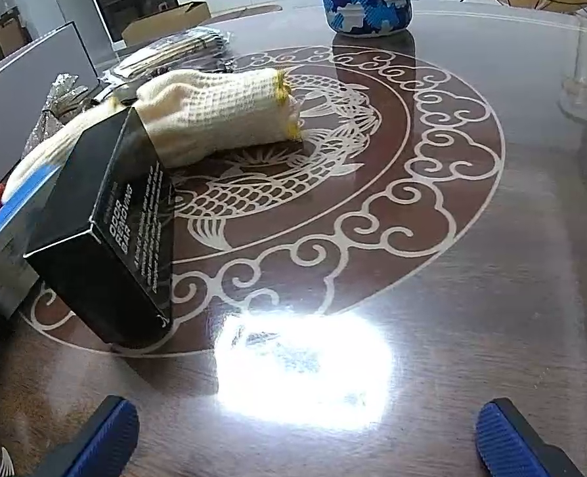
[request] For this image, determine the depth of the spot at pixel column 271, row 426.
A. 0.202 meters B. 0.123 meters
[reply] B
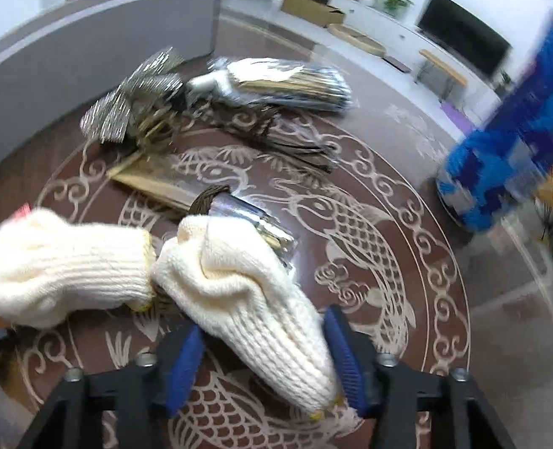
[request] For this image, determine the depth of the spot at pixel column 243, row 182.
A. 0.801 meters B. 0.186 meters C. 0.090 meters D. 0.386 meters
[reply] B
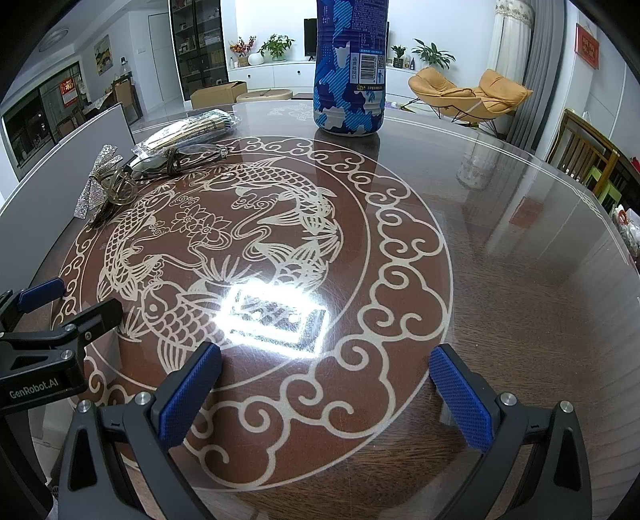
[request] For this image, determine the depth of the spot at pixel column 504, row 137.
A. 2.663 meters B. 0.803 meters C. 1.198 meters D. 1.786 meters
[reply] D
